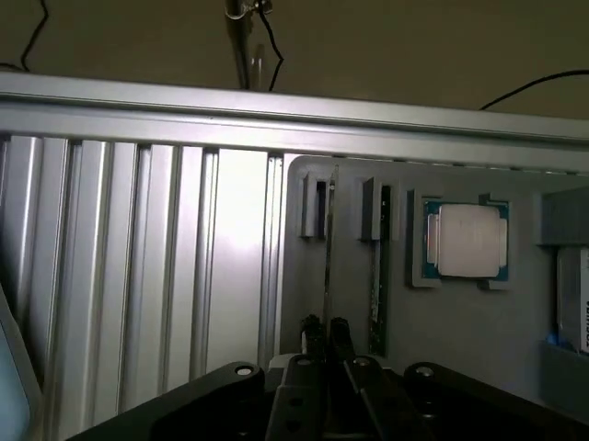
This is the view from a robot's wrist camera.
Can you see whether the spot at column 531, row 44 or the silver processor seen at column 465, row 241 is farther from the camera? It's the spot at column 531, row 44.
